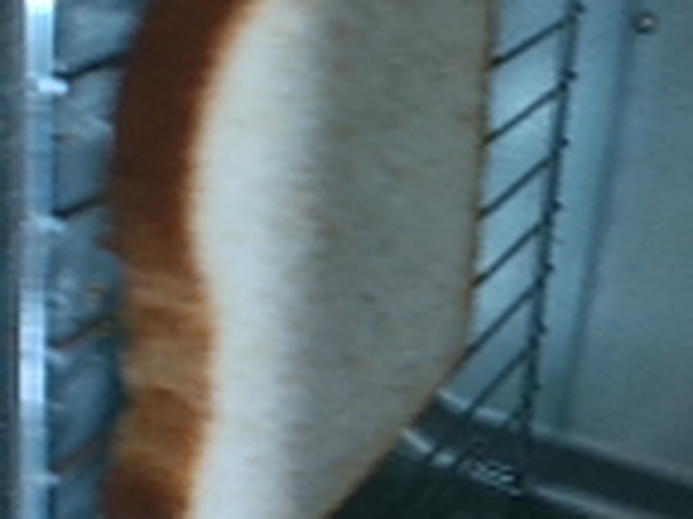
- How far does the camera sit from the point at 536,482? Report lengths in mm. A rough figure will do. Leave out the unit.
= 421
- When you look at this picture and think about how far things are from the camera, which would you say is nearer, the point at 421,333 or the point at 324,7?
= point at 324,7
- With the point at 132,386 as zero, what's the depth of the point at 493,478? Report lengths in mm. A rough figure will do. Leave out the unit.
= 224
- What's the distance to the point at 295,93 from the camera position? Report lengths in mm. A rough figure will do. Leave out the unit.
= 196
